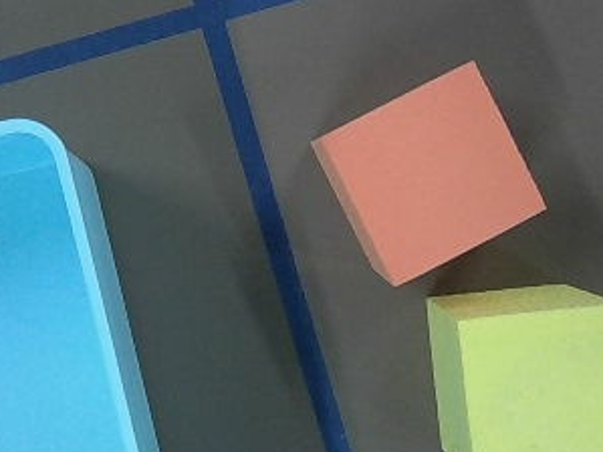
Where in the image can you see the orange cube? (430, 174)
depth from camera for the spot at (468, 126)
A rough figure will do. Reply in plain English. The estimated depth of the spot at (468, 126) from the camera is 34 centimetres.
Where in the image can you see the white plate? I'd need a view that shows the white plate, and this one doesn't.
